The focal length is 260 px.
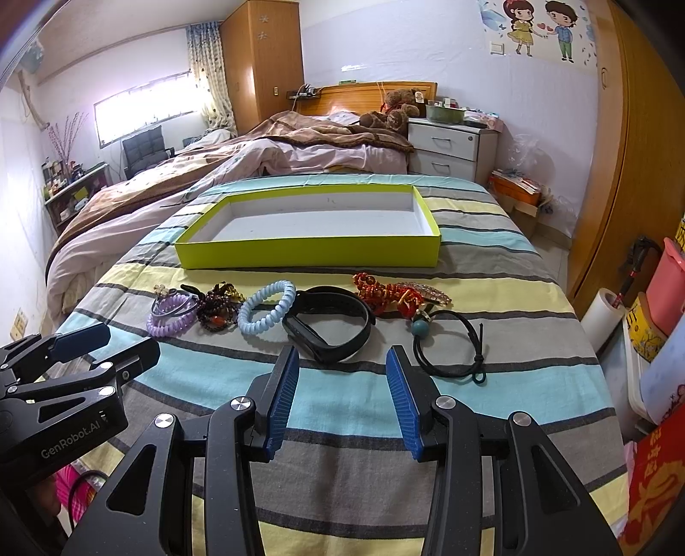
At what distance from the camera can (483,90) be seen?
1099 millimetres

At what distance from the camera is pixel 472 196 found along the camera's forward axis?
0.392 m

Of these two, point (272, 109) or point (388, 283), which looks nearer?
point (388, 283)

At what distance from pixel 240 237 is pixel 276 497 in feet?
0.943

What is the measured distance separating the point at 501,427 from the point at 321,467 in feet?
0.306

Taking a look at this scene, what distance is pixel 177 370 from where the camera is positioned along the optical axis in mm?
165

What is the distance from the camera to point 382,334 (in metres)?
0.187

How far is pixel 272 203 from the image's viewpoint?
366 millimetres

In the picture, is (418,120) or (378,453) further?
(418,120)

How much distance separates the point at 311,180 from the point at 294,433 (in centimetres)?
45.1

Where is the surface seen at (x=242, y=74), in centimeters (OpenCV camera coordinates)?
(-95.9, -209.5, 182.0)

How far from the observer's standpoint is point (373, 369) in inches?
6.45

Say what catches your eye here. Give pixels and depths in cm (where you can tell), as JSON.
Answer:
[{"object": "black band", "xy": [330, 323]}, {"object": "yellow-green tray", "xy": [308, 252], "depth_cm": 24.3}, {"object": "striped cloth", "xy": [351, 411], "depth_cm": 14.1}]

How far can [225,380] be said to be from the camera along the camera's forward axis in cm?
16.0

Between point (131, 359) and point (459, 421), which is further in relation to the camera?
point (131, 359)

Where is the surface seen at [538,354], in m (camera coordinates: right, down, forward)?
(0.151, 0.051, 0.154)

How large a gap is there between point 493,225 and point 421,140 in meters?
1.123

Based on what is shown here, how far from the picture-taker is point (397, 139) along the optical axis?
122.0 centimetres
